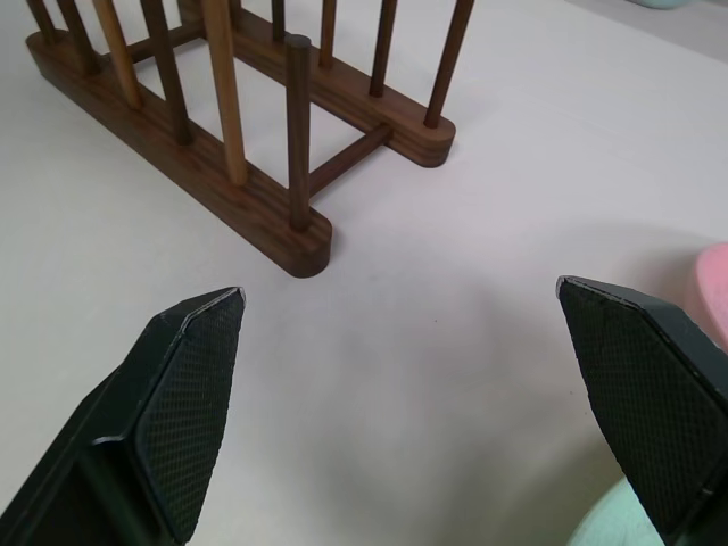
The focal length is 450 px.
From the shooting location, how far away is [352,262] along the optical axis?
8.05 inches

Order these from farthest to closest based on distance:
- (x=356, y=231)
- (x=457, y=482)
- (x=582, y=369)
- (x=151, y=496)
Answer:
(x=356, y=231)
(x=457, y=482)
(x=582, y=369)
(x=151, y=496)

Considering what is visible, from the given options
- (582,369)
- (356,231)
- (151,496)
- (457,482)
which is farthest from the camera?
(356,231)

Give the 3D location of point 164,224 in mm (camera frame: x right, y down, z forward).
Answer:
(-91, -23, 211)

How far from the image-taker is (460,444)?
0.517 feet

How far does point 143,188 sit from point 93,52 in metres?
0.077

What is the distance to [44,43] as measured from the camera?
0.248 meters

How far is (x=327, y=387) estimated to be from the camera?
16.7 cm

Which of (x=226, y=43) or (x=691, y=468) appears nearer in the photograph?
(x=691, y=468)

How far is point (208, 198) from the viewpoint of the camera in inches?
8.42

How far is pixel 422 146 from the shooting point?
0.793 ft

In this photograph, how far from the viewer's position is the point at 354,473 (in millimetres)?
149

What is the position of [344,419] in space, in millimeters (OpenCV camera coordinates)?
(-5, 52, 160)

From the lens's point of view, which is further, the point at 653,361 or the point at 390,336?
the point at 390,336

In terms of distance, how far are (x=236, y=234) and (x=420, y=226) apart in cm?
8.9

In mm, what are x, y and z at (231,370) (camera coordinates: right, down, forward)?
(-27, 20, 94)

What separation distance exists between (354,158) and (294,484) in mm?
157

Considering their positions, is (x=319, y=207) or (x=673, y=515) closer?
(x=673, y=515)

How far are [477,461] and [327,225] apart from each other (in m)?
0.108

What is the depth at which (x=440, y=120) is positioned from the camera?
251mm

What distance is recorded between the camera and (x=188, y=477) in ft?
0.228

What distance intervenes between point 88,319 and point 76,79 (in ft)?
0.461

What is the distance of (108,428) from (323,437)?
0.352 feet
